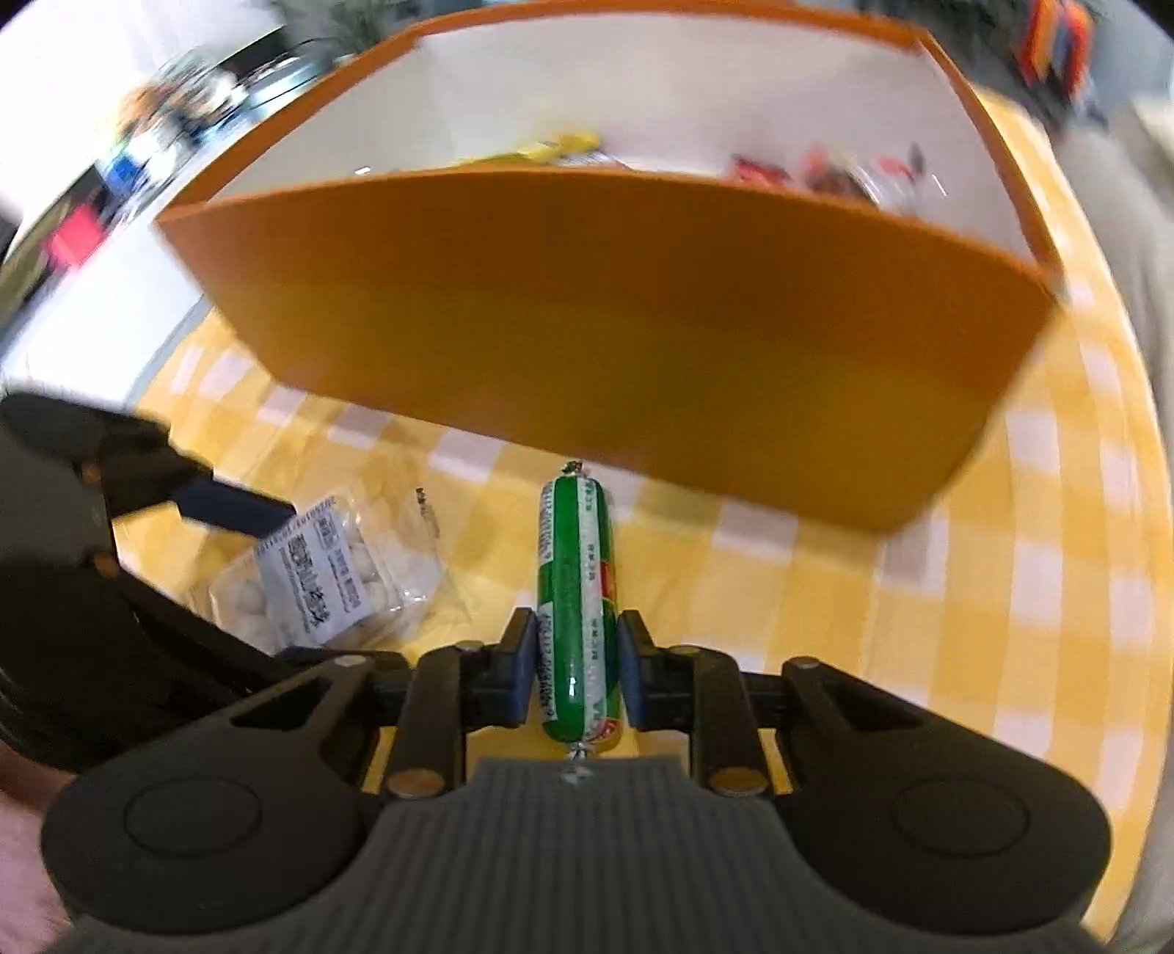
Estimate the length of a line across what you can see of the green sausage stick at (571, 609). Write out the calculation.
Real span ≈ 2.0 cm
Opposite edges: (535, 611), (617, 607)
Span in the image = √((617 - 535)² + (611 - 607)²) = 82 px
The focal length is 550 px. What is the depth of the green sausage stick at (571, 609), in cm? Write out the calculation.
Depth = focal length × real span / span in the image = 550 × 2.0 / 82 = 13.4 cm
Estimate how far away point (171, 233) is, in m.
0.154
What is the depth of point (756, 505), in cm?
17.7
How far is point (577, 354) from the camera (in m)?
0.143
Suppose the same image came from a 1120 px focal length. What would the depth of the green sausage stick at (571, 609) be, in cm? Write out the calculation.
Depth = focal length × real span / span in the image = 1120 × 2.0 / 82 = 27.3 cm
